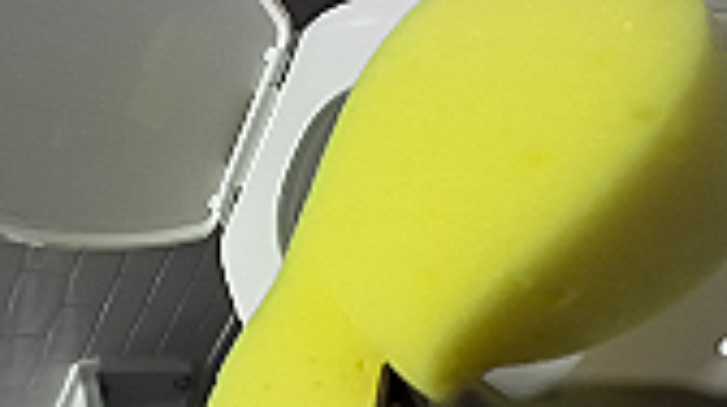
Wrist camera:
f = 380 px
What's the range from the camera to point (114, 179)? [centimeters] Somewhere near 41.5 centimeters.
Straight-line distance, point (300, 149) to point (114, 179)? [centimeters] 20.8 centimeters or so.
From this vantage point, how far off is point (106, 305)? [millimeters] 799 millimeters.
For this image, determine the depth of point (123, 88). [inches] Somewhere near 15.5 inches.
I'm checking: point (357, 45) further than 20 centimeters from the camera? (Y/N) Y
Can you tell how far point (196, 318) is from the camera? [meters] Roughly 0.975 meters from the viewpoint.
